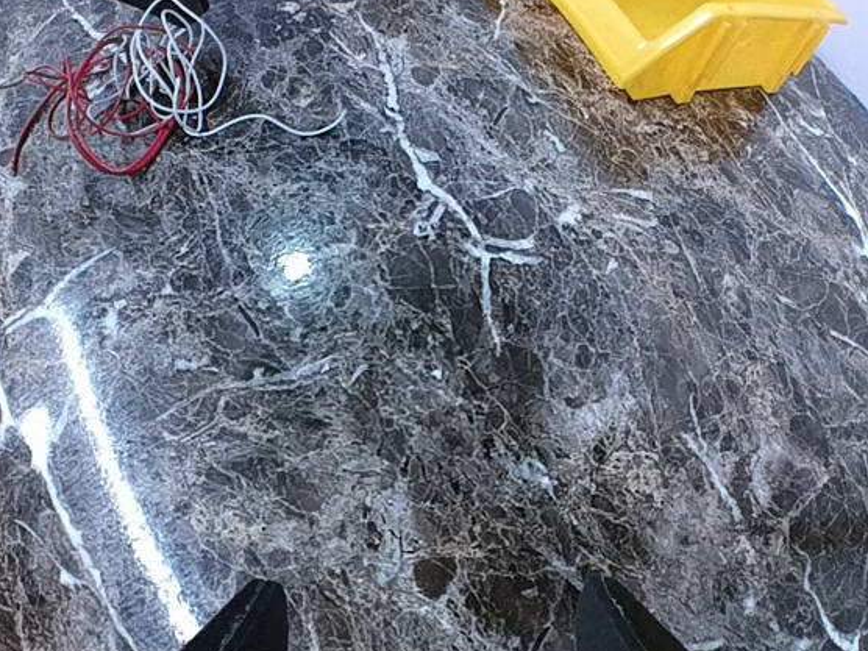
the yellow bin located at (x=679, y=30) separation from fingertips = 0.266 meters.
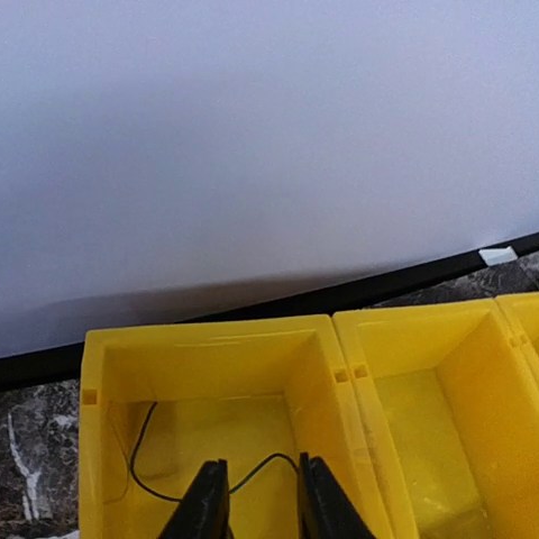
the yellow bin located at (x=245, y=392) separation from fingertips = 0.136 meters.
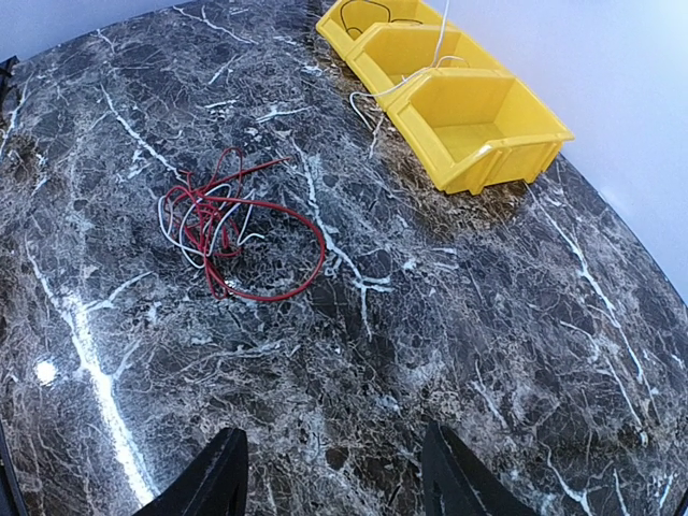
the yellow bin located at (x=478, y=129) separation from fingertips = 0.440 meters.
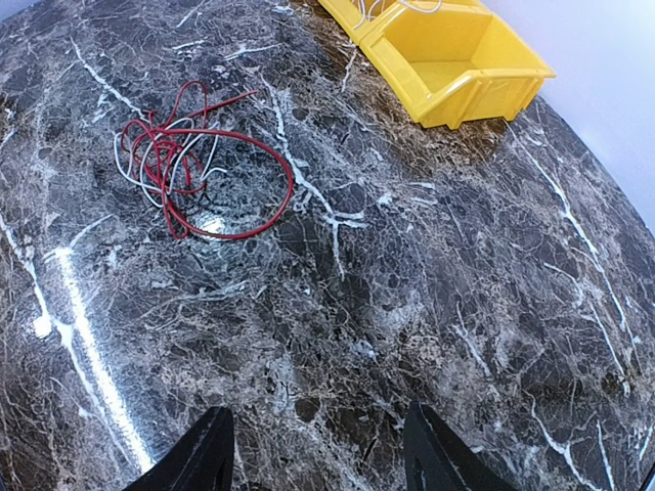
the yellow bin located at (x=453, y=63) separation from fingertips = 0.431 meters.
